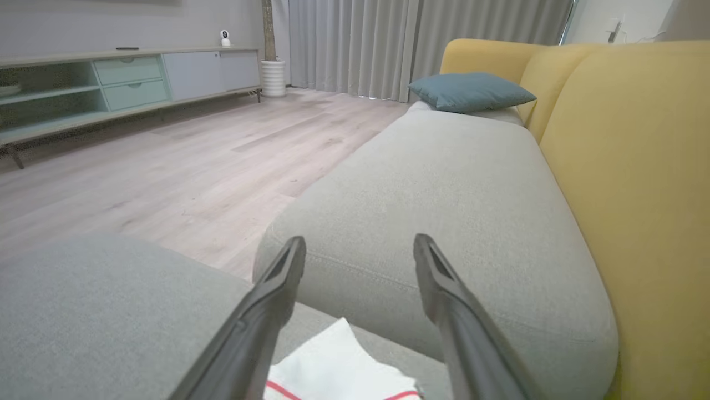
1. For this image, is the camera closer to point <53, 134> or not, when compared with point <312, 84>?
yes
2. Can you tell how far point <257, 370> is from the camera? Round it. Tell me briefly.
Maybe 7 centimetres.
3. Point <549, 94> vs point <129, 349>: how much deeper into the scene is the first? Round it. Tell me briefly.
by 90 centimetres
